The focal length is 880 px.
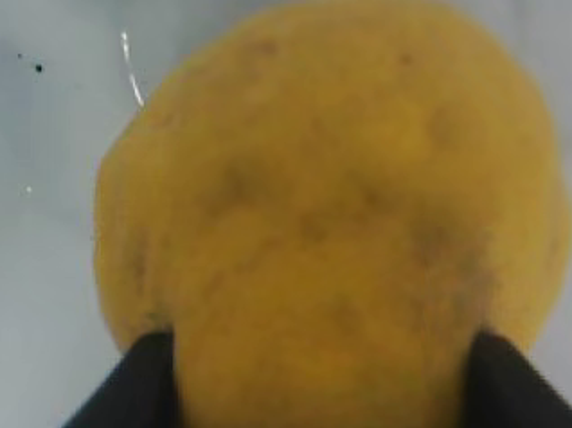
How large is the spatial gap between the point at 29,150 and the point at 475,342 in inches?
4.14

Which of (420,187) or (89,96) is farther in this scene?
(89,96)

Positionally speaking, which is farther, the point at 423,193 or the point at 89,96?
the point at 89,96

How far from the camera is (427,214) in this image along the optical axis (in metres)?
0.103

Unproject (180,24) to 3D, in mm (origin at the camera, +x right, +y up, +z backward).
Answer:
(-23, 41, -189)

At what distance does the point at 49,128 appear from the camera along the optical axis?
0.608 feet

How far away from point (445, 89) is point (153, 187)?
1.54 inches

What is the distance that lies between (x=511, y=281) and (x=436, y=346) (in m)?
0.026

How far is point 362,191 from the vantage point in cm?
10.2

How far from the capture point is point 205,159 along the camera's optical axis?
0.107 meters

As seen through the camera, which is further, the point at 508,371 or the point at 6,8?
the point at 6,8

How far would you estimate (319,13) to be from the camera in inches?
4.69

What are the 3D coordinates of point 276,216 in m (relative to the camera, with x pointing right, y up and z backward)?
(-0.001, 0.000, -0.100)

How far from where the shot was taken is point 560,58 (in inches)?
8.13

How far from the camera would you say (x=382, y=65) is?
0.110 meters

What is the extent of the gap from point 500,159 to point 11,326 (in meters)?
0.120

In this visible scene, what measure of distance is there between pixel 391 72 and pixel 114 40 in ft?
0.305

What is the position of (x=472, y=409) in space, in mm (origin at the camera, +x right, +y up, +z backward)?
(23, -24, -108)

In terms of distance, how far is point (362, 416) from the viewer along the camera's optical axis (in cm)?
9.2

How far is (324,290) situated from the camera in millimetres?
95

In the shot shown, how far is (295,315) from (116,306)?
3.6 cm
